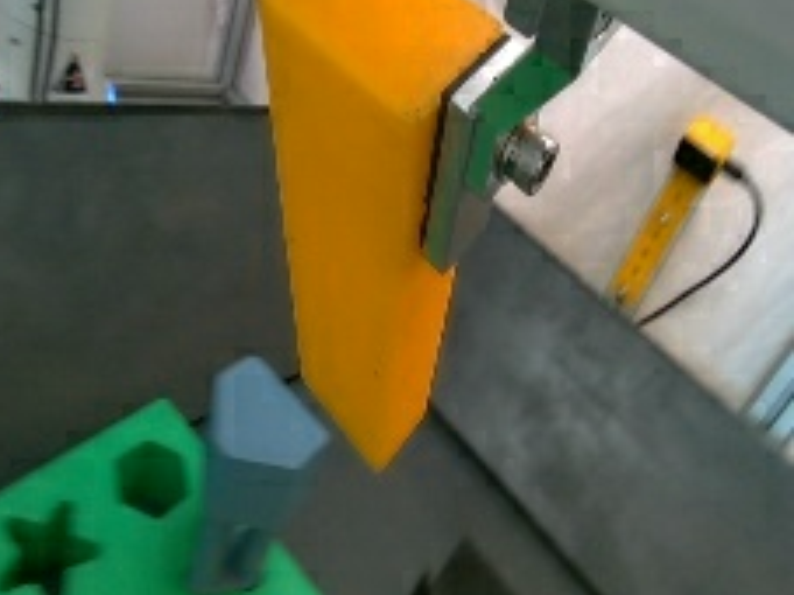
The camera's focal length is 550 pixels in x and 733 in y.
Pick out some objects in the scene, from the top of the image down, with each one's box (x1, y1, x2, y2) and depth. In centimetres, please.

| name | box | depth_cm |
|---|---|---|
| yellow sensor bar | [609, 116, 735, 315] | 56.3 |
| gray pentagonal peg | [192, 357, 329, 595] | 29.6 |

